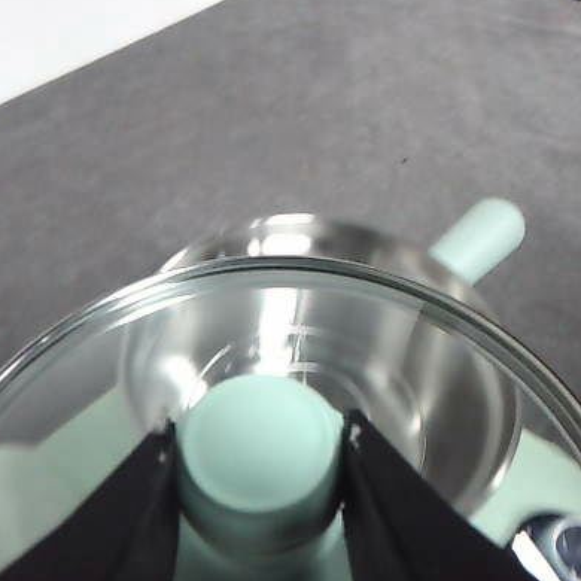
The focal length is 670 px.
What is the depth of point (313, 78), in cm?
63.2
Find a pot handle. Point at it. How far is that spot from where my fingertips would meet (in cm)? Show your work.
Where the fingertips would meet: pixel (265, 439), depth ~ 12.3 cm
Pot handle: pixel (489, 231), depth ~ 34.8 cm
Ahead = object depth - fingertip depth = 34.8 - 12.3 = 22.5 cm
Right of the fingertips ~ 11.7 cm
Down from the fingertips ~ -5.3 cm
Straight-line distance = sqrt(ahead**2 + right**2 + down**2) = sqrt(22.5**2 + 11.7**2 + (-5.3)**2) = 25.9 cm
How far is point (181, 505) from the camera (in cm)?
11.2
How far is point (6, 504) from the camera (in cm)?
16.7
